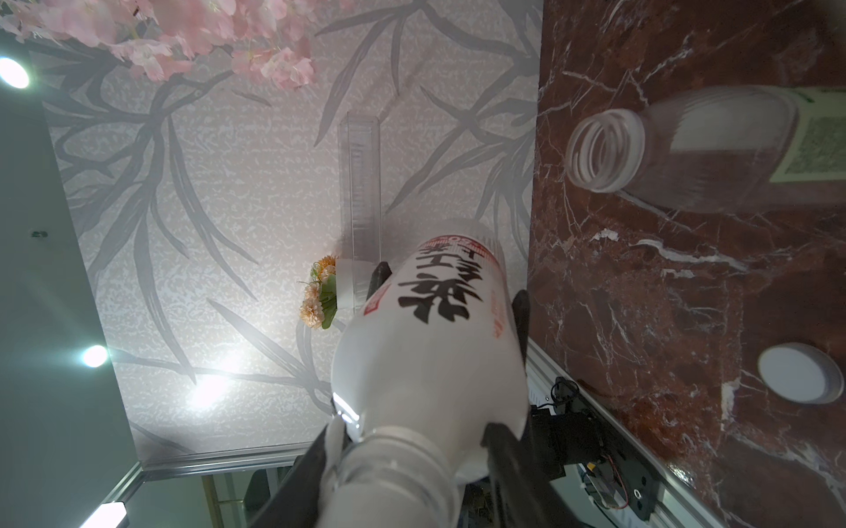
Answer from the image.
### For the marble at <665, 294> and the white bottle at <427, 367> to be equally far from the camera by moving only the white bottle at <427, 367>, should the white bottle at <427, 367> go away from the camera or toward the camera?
Away from the camera

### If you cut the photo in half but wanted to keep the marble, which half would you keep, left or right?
Right

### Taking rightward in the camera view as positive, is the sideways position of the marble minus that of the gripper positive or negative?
Positive

